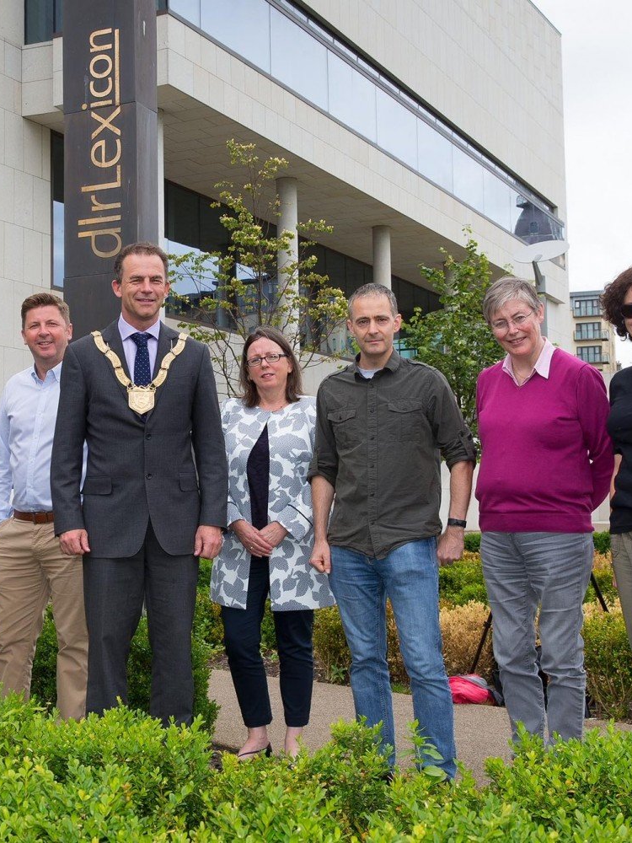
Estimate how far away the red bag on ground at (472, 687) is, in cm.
640.6
